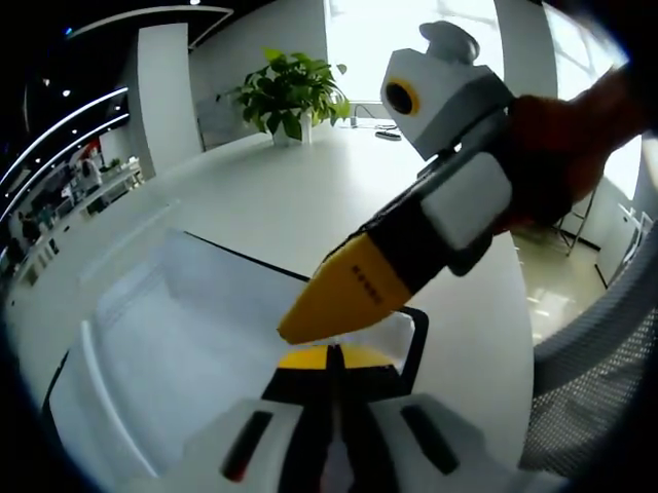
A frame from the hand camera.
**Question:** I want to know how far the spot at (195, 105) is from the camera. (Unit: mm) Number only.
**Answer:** 2405

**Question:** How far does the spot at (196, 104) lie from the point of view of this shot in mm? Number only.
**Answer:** 2389

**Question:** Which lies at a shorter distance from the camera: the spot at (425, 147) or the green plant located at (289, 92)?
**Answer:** spot at (425, 147)

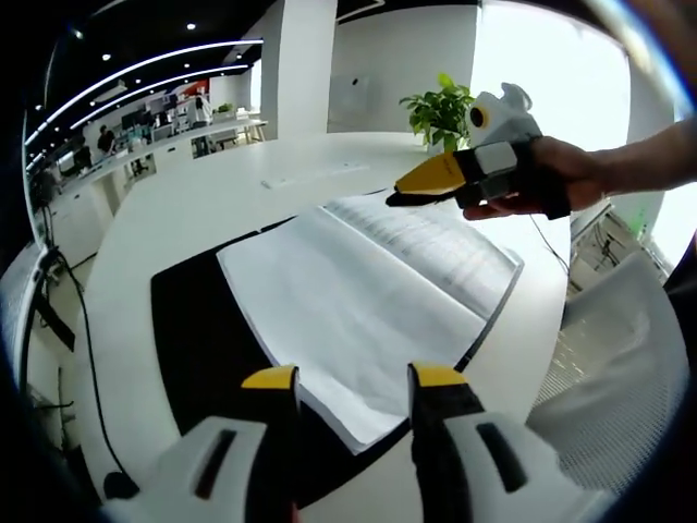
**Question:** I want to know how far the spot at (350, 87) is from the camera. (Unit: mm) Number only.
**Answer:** 2710

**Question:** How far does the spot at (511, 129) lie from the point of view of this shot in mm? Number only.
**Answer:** 146

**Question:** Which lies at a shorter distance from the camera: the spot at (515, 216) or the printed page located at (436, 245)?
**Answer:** printed page located at (436, 245)

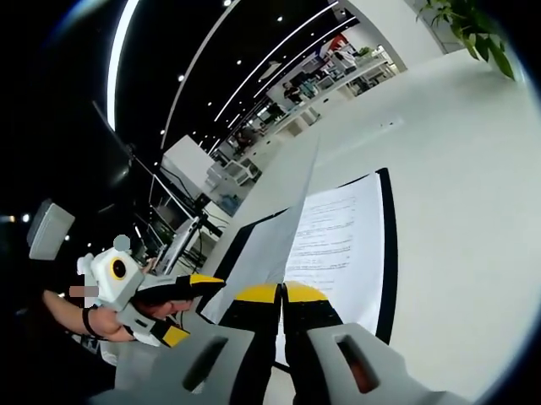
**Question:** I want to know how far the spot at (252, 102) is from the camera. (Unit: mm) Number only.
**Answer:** 5097

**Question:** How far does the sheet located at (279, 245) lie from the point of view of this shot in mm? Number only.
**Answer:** 337

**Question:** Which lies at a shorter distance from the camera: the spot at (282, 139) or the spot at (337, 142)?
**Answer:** spot at (337, 142)

